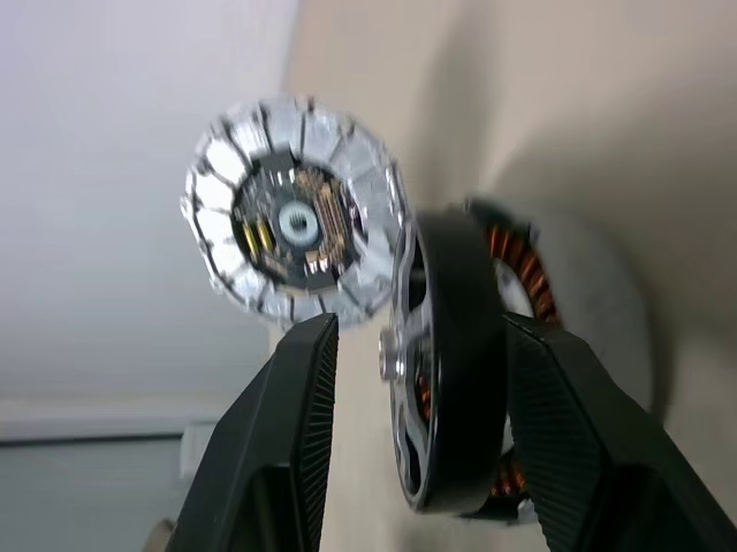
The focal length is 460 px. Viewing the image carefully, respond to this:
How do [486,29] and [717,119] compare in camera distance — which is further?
[486,29]

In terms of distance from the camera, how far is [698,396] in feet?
0.32

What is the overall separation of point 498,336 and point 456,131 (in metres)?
0.14

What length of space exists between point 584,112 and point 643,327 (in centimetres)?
6.5

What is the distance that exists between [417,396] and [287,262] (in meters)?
0.10

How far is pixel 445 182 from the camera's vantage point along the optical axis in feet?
0.68

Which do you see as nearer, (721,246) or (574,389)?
(574,389)

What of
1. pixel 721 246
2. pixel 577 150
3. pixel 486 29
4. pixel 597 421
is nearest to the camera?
pixel 597 421

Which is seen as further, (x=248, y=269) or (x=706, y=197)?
(x=248, y=269)

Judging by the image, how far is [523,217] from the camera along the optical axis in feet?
0.37

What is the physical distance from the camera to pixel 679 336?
0.10 m

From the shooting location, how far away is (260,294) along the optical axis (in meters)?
0.19

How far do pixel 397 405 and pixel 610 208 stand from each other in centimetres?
7.8

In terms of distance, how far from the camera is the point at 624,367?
10.0 cm

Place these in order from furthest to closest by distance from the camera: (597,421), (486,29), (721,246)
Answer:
(486,29) → (721,246) → (597,421)

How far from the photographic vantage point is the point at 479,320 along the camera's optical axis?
0.276ft

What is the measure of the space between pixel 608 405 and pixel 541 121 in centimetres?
11.2

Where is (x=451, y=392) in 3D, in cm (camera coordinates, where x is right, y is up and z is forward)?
(1.6, -2.1, 8.1)

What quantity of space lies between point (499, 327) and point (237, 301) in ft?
0.44

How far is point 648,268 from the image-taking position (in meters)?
0.11

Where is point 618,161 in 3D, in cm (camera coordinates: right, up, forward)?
(6.8, 3.0, 12.0)

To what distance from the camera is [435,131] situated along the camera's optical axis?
0.22m

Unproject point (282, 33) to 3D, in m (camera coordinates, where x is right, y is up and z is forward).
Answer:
(-0.113, 0.340, 0.634)
